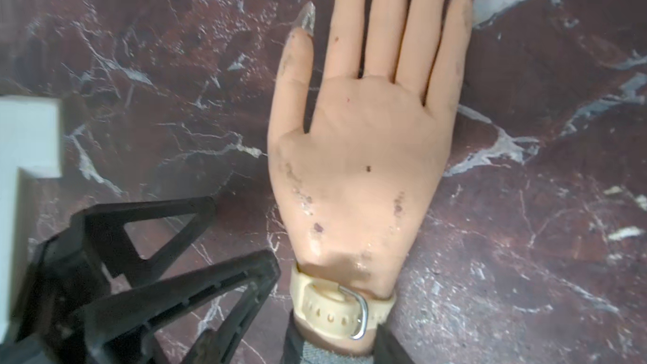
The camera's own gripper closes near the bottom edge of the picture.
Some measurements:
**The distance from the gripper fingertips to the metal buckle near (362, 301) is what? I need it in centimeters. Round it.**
6 centimeters.

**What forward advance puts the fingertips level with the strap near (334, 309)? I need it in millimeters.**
40 millimeters.

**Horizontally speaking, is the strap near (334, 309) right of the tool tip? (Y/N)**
Y.

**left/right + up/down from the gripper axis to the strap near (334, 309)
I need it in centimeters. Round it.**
Right: 2 centimeters / down: 3 centimeters.

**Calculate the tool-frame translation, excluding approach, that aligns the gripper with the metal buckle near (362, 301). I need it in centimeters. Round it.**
Right: 3 centimeters / down: 3 centimeters.

